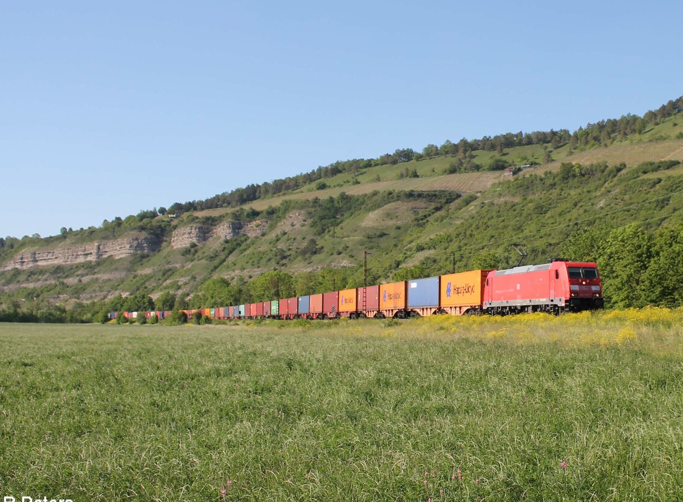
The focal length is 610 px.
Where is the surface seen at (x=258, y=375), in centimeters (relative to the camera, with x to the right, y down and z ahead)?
(-233, 351, 1728)

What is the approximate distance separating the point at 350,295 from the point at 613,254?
29.5m

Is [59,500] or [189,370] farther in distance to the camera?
[189,370]

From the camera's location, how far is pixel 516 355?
60.5 feet

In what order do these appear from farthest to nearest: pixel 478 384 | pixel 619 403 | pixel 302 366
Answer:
pixel 302 366 → pixel 478 384 → pixel 619 403

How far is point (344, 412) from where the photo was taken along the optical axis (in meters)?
11.8

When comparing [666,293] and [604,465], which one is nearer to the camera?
[604,465]

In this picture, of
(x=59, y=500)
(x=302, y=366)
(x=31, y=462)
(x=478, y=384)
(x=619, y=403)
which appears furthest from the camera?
(x=302, y=366)

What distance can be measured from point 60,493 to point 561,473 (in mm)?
6563

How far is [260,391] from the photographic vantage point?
48.3 feet

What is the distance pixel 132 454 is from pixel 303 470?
297 centimetres

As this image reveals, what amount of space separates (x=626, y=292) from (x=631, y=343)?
48.3 m

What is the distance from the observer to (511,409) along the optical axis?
1140 centimetres

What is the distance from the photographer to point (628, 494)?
23.9 ft

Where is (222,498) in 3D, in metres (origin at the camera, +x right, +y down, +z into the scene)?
(-1.50, 3.11, 7.70)

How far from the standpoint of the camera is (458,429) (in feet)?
33.0

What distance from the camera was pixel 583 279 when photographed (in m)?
37.1

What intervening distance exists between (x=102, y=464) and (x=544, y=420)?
23.4 ft

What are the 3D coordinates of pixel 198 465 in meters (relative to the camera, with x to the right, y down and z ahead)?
(-2.04, 3.04, 8.70)

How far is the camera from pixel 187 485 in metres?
8.07

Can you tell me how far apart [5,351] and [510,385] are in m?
26.2

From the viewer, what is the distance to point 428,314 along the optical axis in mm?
53663

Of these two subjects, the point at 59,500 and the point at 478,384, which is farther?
the point at 478,384
